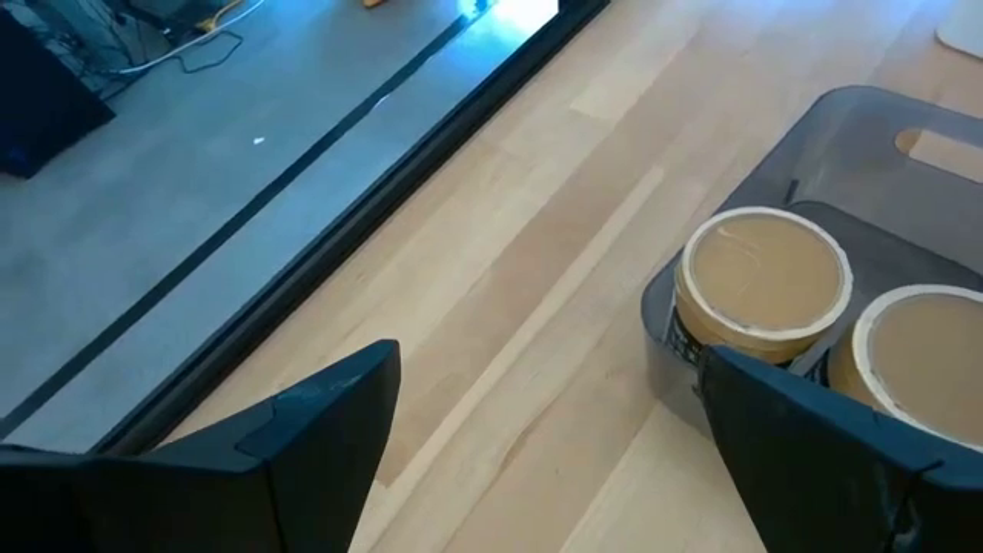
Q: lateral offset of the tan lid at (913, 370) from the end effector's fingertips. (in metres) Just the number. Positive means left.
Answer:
-0.124
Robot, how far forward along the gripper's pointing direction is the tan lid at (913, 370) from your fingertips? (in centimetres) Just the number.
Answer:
4.3
